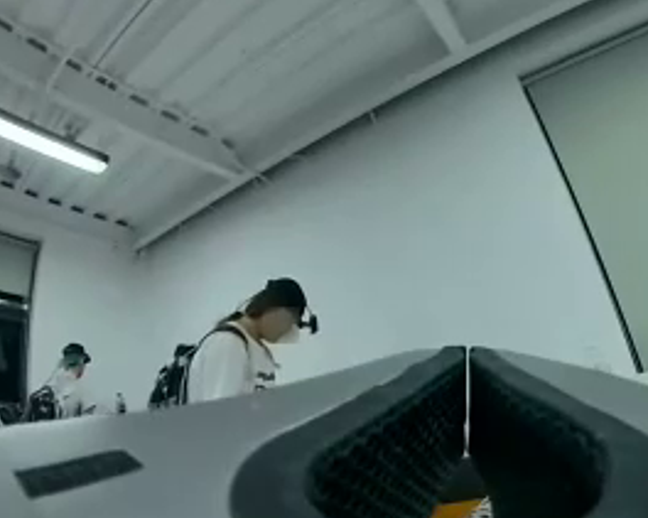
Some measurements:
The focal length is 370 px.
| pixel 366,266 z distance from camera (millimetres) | 2175 |
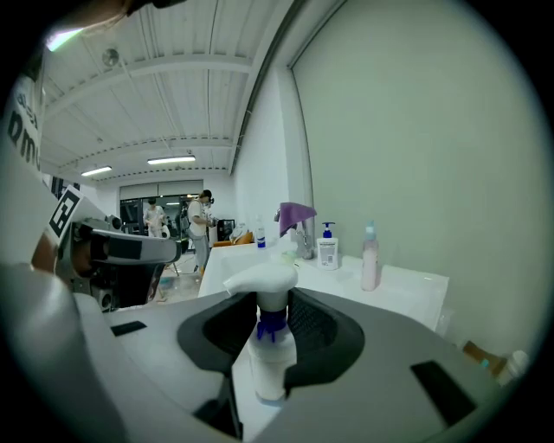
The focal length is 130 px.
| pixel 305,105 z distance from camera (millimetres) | 795 |
